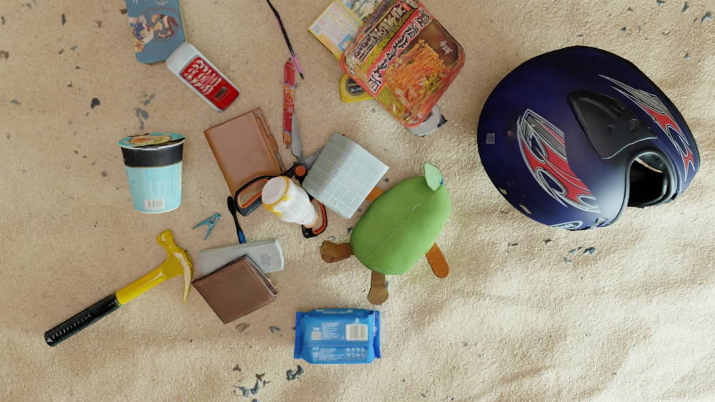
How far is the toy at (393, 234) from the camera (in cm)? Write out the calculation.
Edges: (321, 258), (449, 194)
Real size across the line of sight ≈ 24.5 cm
Size in the image = √((449 - 321)² + (258 - 194)²) = 143 px
Focal length ≈ 620 px
Depth = focal length × real size / size in the image = 620 × 24.5 / 143 = 106.2 cm
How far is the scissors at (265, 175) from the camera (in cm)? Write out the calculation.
Edges: (259, 108), (304, 233)
Real size across the line of sight ≈ 22.8 cm
Size in the image = √((304 - 259)² + (233 - 108)²) = 133 px
Depth = focal length × real size / size in the image = 620 × 22.8 / 133 = 106.3 cm
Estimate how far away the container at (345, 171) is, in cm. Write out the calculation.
Edges: (363, 147), (322, 204)
Real size across the line of sight ≈ 11.5 cm
Size in the image = √((363 - 322)² + (204 - 147)²) = 70 px
Depth = focal length × real size / size in the image = 620 × 11.5 / 70 = 101.9 cm
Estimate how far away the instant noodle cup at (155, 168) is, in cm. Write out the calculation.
Edges: (151, 133), (151, 213)
Real size across the line of sight ≈ 13.6 cm
Size in the image = 213 - 133 = 80 px
Depth = focal length × real size / size in the image = 620 × 13.6 / 80 = 105.4 cm
